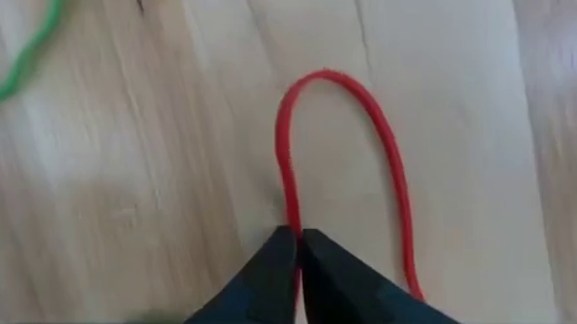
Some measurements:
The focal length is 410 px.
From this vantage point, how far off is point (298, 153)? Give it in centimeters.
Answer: 9.1
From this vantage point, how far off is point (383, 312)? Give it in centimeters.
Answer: 6.3
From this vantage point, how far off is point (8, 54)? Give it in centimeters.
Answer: 7.6
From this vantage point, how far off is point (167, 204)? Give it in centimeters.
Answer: 8.7
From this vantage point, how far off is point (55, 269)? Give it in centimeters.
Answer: 8.4
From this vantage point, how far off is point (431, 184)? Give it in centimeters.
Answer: 9.9
